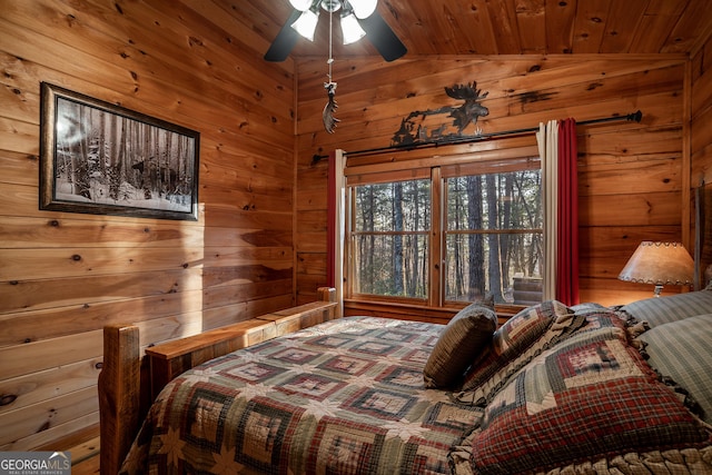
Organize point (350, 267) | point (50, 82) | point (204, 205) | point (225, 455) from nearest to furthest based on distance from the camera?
point (225, 455), point (50, 82), point (204, 205), point (350, 267)

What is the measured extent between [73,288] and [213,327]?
114cm

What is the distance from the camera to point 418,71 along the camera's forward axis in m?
3.34

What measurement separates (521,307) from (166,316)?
2800 mm

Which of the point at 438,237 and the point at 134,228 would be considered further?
the point at 438,237

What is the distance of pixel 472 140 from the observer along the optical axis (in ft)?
10.1

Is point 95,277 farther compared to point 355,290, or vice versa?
point 355,290

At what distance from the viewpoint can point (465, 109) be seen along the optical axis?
3.12 m

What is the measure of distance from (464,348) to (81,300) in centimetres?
225

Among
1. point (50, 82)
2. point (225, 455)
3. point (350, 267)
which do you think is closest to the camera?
point (225, 455)

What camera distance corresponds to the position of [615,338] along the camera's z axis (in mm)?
1014

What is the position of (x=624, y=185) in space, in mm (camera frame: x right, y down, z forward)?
(1974, -384, 2584)

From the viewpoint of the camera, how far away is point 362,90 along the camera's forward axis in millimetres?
3609

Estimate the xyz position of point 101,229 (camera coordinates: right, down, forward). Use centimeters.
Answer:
(-163, -5, 225)

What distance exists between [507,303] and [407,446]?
7.45 feet

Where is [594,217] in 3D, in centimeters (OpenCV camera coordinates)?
(181, -15, 266)

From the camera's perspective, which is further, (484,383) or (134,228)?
(134,228)

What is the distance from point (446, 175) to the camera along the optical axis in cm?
319

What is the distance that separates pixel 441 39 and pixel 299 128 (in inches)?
68.4

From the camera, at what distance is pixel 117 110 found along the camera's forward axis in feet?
7.59

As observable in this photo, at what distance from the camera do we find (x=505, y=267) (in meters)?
2.98

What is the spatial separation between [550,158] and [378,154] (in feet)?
4.98

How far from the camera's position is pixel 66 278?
2088 mm
